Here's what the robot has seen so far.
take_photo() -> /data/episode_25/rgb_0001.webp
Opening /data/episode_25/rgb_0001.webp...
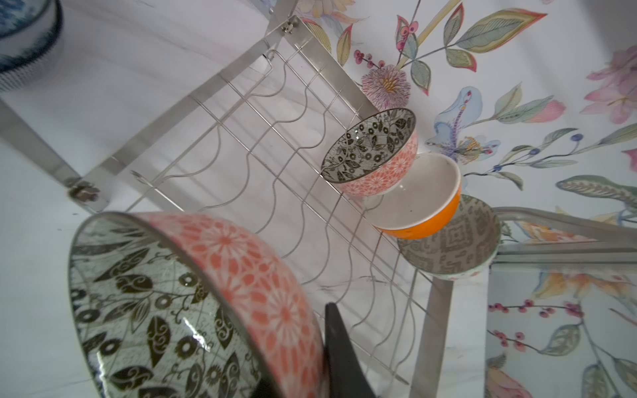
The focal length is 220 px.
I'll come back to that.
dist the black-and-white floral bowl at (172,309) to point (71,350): 0.136m.
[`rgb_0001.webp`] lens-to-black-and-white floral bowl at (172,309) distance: 0.108m.
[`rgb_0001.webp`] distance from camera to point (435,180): 0.269m.
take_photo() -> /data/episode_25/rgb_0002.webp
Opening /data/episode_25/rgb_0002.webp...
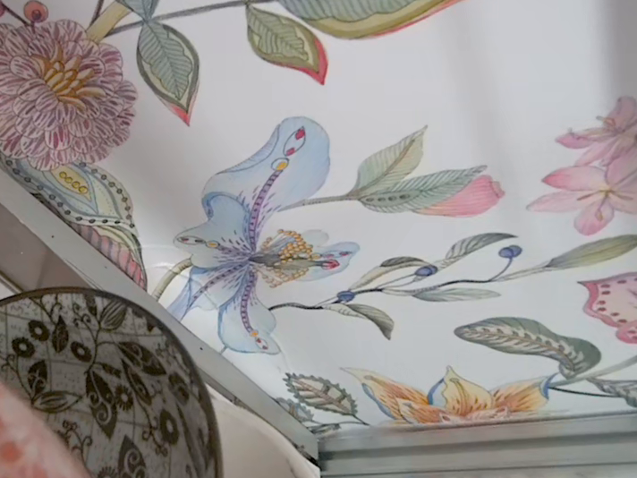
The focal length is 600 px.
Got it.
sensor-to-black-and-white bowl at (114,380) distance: 0.182m.
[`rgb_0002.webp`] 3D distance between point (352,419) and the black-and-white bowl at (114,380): 0.466m.
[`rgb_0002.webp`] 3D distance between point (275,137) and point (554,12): 0.125m.
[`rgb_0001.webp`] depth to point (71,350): 0.165m.
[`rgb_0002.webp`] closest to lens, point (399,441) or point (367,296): Point (367,296).
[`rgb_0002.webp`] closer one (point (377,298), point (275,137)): Point (275,137).
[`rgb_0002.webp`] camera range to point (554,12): 0.284m.
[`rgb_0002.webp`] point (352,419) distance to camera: 0.622m.
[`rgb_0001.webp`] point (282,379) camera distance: 0.053m.
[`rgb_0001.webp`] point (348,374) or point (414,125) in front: Point (348,374).
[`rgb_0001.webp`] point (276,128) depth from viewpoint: 0.290m.
